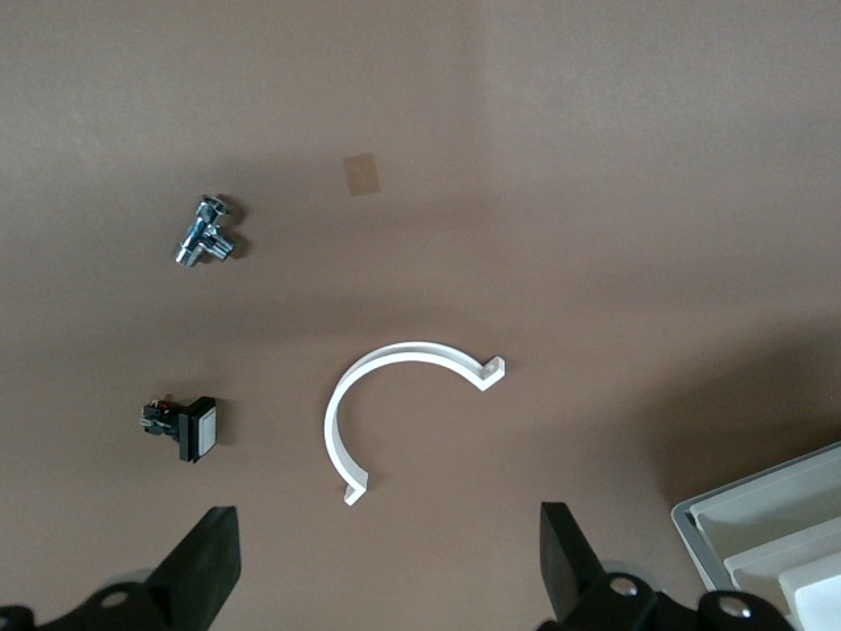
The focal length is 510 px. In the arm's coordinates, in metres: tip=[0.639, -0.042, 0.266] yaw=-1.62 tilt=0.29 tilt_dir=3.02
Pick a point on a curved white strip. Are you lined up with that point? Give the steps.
Curved white strip: pixel (480, 375)
Spot straight below the gripper: (418, 273)
Gap right in the image ≈ 0.051 m
Gap up in the image ≈ -0.086 m
Image right, in the arm's axes = (cos(yaw), sin(yaw)) = (cos(-1.62), sin(-1.62)) = (-0.049, -0.999)
Image up, in the arm's axes = (-sin(yaw), cos(yaw)) = (0.999, -0.049)
Move = gap right × image right + gap up × image up = 0.051 × (-0.049, -0.999) + (-0.086) × (0.999, -0.049) = (-0.088, -0.047) m
Goal = tip + move = (0.639, -0.042) + (-0.088, -0.047) = (0.551, -0.089) m
Distance to move = √((-0.088)² + (-0.047)²) = 0.100 m
Lined up (within 0.02 m)? 0.100 ≥ 0.02, so no
